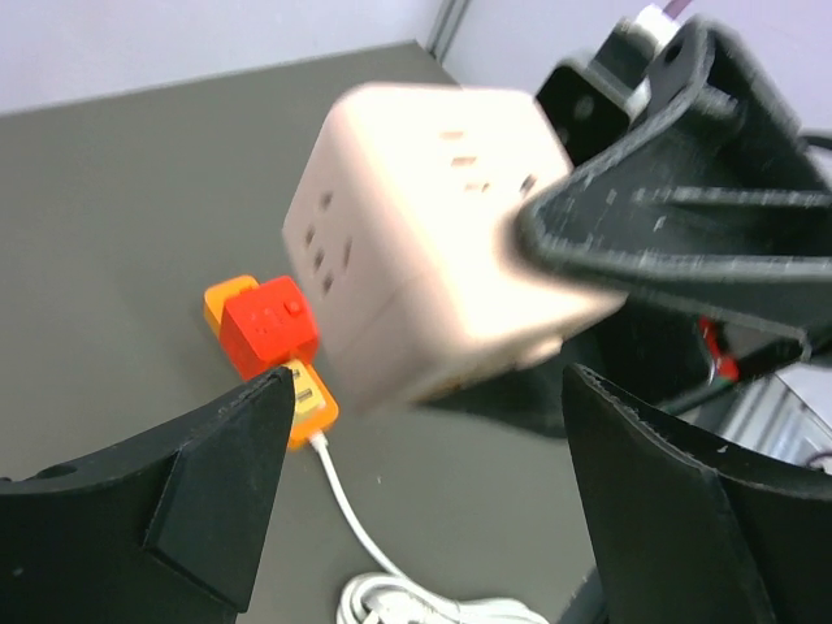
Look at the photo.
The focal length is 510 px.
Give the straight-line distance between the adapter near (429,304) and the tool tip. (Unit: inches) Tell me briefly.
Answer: Distance is 2.7 in.
